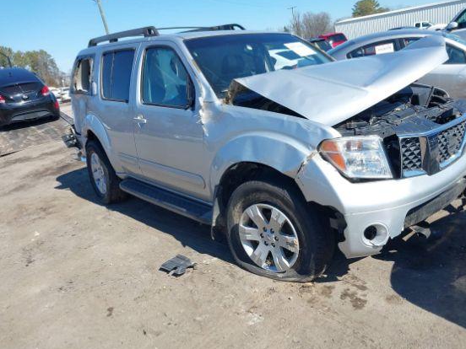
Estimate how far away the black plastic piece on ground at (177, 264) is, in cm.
378.9
